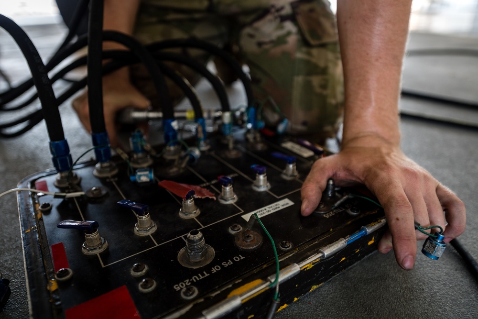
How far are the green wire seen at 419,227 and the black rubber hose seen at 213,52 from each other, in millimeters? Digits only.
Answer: 418
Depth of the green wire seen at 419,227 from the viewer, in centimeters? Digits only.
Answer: 41.5
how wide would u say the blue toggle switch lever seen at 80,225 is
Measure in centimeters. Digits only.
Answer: 0.8
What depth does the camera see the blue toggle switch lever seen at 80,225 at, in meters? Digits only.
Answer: 0.398
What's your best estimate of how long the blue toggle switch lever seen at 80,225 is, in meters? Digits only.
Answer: 0.039
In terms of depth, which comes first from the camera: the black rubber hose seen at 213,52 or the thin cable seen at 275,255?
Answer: thin cable
